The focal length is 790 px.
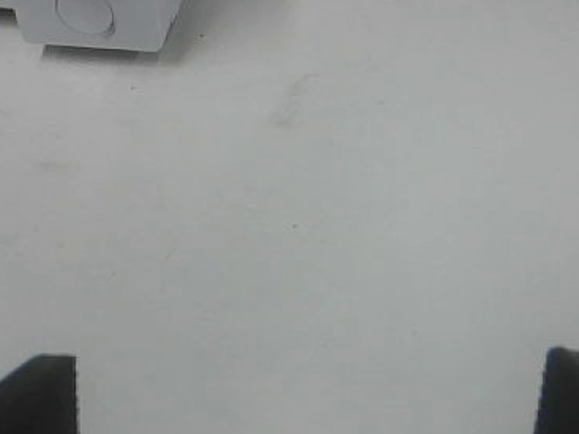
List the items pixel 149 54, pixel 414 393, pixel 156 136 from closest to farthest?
pixel 414 393 → pixel 156 136 → pixel 149 54

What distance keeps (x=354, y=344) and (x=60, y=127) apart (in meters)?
0.236

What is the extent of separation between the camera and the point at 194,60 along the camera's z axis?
0.543 metres

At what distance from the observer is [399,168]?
1.586ft

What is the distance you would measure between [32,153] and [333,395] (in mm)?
240

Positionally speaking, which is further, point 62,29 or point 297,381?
point 62,29

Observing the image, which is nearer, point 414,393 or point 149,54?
point 414,393

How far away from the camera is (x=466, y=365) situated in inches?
15.66

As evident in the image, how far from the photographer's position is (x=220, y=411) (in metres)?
0.381

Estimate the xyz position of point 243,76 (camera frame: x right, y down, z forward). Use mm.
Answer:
(-31, -96, 535)

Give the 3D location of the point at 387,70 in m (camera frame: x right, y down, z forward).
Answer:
(0.068, -0.102, 0.541)

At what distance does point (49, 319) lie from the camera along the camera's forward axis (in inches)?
16.23

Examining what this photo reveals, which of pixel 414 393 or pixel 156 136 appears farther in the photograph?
pixel 156 136

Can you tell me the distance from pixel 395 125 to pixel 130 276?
7.71 inches

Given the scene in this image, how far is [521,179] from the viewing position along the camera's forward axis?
48.0 cm

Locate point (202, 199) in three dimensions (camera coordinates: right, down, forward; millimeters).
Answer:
(-51, -10, 465)

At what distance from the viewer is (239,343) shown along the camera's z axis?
1.326 feet

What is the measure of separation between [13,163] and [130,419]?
0.617 feet

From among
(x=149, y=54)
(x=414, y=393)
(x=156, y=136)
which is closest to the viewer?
(x=414, y=393)

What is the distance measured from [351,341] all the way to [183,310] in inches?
3.52

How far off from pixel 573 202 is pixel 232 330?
8.58 inches

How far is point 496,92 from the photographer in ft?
1.734

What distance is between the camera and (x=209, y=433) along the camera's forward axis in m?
0.374
